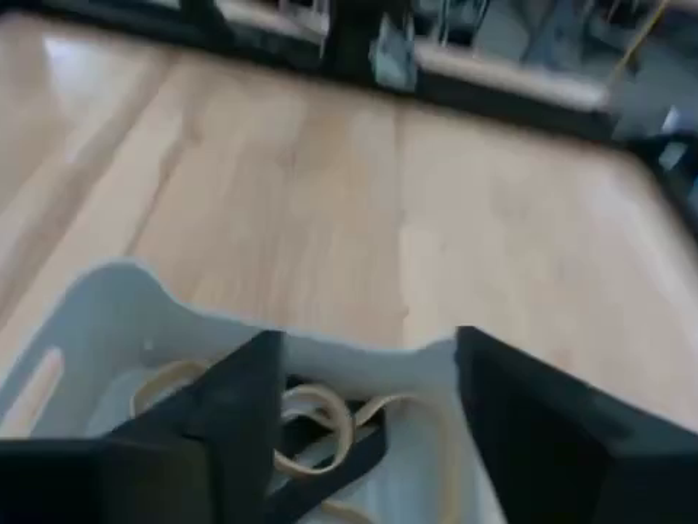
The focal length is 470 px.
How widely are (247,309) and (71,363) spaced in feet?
0.381

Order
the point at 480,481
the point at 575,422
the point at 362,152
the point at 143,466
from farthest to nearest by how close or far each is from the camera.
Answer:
the point at 362,152 > the point at 480,481 > the point at 575,422 > the point at 143,466

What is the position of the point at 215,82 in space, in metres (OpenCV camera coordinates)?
(-0.133, -0.179, 0.464)

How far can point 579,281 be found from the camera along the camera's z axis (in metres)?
0.397

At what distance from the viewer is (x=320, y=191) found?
15.43 inches

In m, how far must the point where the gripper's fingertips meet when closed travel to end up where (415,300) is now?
0.232

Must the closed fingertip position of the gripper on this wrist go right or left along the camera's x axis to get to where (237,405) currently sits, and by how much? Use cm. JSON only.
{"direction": "left", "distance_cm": 2.1}

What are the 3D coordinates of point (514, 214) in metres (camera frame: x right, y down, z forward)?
(0.149, -0.043, 0.437)

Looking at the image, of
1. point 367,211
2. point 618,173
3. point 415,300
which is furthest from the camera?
point 618,173

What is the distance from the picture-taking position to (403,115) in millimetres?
508

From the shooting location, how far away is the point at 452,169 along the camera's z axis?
462 mm

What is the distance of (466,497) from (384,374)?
66mm

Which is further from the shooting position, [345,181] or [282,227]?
[345,181]

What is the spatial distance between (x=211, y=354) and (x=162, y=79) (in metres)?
0.324

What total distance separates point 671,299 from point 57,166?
50.5 cm

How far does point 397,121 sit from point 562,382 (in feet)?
1.494

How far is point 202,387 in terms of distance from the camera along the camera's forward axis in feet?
0.239

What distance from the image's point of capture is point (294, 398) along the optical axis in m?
0.234

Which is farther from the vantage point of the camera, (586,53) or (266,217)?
(586,53)

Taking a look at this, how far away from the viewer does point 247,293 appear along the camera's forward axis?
30.4cm

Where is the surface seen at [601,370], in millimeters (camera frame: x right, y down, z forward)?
(176, 76, 338)

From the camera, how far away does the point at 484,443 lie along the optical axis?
0.090 m

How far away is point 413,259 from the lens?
1.195 ft

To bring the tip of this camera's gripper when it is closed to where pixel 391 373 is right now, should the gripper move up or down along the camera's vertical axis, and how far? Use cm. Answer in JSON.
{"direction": "down", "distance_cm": 3.8}

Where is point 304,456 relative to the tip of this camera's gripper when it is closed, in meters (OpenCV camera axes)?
(-0.026, 0.075, 0.118)

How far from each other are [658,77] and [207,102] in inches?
144.12

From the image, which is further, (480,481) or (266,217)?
(266,217)
